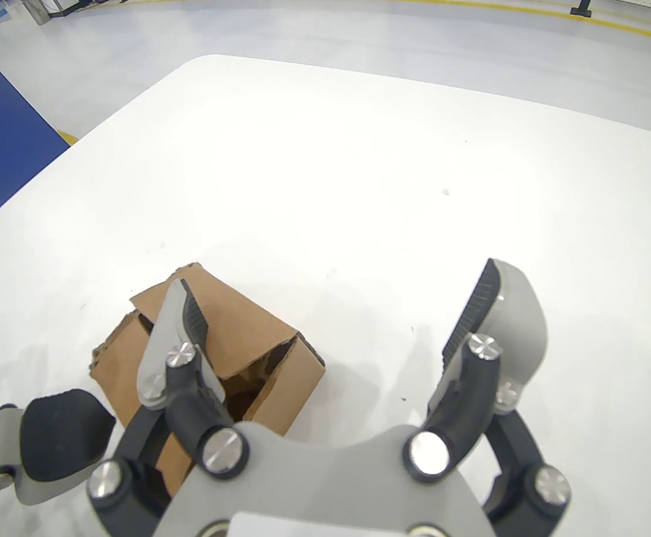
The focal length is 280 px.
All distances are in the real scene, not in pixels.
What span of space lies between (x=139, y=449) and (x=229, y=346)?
0.058 metres

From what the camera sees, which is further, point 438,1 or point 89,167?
point 438,1

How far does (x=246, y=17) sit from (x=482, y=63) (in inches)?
87.13

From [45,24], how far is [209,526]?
6.874m

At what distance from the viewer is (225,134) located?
1.179ft

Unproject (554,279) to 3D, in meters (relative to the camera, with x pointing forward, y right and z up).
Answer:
(0.213, 0.177, -0.008)

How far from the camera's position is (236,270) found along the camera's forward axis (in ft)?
0.818

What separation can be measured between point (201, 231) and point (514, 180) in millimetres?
307

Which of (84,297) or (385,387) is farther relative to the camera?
(84,297)

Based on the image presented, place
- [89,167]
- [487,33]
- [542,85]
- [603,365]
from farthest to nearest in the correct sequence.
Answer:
[487,33] > [542,85] > [89,167] > [603,365]

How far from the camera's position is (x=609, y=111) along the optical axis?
50.71 inches

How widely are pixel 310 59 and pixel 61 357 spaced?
2263mm

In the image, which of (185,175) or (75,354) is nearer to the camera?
(75,354)

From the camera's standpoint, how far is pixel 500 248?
0.231 m

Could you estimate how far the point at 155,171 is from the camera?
1.108 feet

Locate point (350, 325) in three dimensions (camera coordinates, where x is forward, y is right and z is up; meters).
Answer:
(0.213, 0.021, -0.043)

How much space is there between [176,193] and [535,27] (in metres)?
2.687

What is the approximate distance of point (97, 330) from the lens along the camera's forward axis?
235mm

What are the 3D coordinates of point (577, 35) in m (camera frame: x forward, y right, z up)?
(1.693, 1.659, 1.535)

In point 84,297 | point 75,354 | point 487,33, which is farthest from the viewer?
point 487,33

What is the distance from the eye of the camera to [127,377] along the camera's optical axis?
13.1cm

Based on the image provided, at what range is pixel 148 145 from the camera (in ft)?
1.212

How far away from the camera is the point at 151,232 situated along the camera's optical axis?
0.286m
